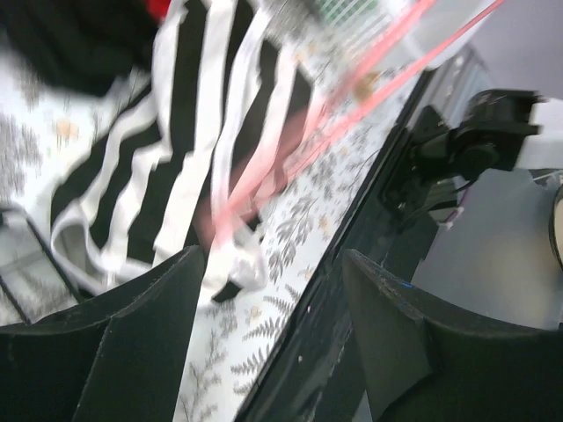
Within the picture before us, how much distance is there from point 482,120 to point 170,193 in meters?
0.34

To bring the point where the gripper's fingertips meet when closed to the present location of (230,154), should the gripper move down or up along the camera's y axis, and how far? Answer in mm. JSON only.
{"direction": "up", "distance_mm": 64}

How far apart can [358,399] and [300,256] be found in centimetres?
17.7

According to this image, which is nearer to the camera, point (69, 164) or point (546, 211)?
point (69, 164)

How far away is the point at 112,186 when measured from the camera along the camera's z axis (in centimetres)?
25.2

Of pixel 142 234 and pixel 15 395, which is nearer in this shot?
pixel 15 395

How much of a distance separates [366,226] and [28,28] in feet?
1.23

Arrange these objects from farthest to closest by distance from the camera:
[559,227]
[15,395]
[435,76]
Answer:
[559,227], [435,76], [15,395]

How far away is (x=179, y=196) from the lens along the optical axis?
23.6cm

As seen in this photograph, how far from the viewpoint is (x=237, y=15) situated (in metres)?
0.26

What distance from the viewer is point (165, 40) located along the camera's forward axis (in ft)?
0.81

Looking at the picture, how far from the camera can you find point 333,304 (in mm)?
389

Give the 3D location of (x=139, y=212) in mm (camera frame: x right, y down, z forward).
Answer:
(-93, -1, 238)

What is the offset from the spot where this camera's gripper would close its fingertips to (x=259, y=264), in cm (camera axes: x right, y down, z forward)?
(-1.1, 2.4, 14.3)

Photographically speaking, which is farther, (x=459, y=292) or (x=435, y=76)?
(x=435, y=76)

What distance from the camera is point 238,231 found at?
11.31 inches

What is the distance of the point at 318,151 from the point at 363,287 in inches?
12.16

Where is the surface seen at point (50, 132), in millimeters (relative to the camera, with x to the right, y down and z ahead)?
(-179, -65, 272)

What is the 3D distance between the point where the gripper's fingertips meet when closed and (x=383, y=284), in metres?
0.06

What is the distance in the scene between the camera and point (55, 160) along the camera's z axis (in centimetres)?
27.2

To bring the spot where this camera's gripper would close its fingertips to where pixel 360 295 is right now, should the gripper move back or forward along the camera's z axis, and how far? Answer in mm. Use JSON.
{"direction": "back", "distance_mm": 30}

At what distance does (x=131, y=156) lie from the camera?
253 millimetres

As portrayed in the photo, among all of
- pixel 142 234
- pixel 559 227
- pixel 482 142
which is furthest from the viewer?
pixel 559 227

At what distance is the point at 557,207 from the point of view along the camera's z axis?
2.210ft

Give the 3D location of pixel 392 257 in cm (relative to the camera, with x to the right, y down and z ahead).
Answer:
(15.2, 5.5, 44.4)

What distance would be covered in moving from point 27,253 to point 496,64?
2.467 feet

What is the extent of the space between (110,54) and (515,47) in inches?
25.29
